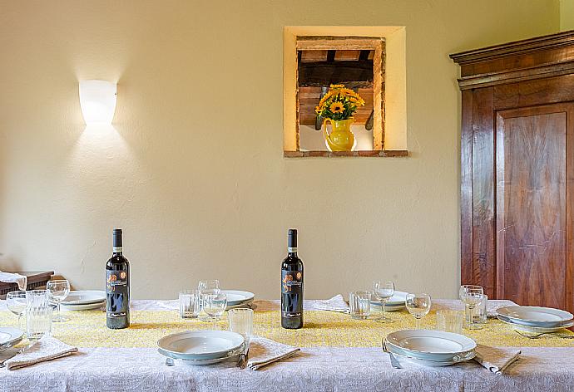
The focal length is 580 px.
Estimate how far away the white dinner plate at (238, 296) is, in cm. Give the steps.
Edge pixels: (223, 293), (253, 293)
True size ~ 11.0 cm
Size in the image = 253 - 223 = 30 px
Distance from the camera = focal length * true size / size in the image = 580 * 11.0 / 30 = 212.7 cm
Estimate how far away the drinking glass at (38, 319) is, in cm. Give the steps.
Edge pixels: (38, 289), (38, 340)
True size ~ 14.1 cm
Size in the image = 340 - 289 = 51 px
Distance from the camera = focal length * true size / size in the image = 580 * 14.1 / 51 = 160.4 cm
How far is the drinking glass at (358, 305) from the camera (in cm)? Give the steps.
Edge pixels: (359, 290), (359, 319)
True size ~ 9.4 cm
Size in the image = 319 - 290 = 29 px
Distance from the camera = focal length * true size / size in the image = 580 * 9.4 / 29 = 188.0 cm
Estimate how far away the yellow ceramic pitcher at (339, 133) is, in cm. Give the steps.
Edge pixels: (339, 120), (339, 151)
True size ~ 17.6 cm
Size in the image = 151 - 120 = 31 px
Distance from the camera = focal length * true size / size in the image = 580 * 17.6 / 31 = 329.3 cm
